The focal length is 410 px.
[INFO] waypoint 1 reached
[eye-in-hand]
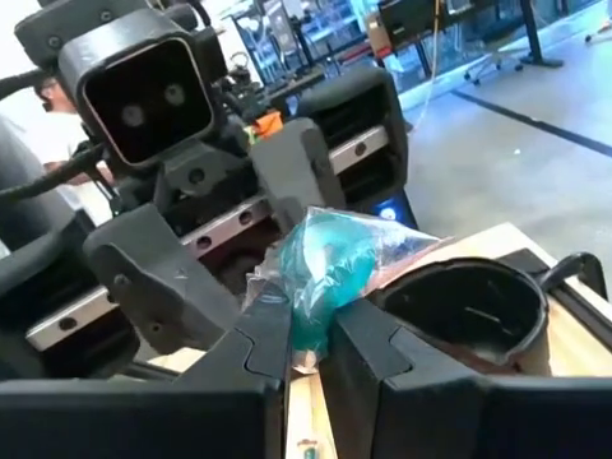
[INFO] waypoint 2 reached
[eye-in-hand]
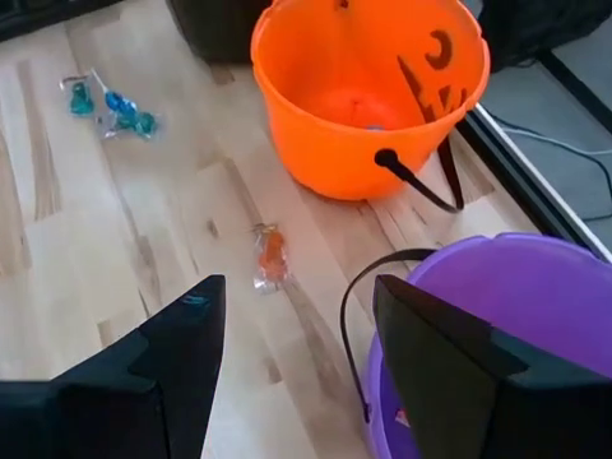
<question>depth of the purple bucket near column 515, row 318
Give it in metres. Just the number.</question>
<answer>0.3</answer>
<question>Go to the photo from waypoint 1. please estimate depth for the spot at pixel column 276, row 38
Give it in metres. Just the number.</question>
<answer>3.6</answer>
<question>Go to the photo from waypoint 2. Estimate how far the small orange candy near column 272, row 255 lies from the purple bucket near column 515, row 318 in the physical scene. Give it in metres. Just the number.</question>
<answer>0.2</answer>
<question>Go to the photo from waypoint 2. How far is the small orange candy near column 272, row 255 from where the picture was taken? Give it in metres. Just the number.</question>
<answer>0.4</answer>
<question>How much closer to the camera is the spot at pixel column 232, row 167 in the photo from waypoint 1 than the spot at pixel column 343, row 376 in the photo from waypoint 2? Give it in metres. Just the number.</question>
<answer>0.2</answer>
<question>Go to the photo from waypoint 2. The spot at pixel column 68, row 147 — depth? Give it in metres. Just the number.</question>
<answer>0.4</answer>
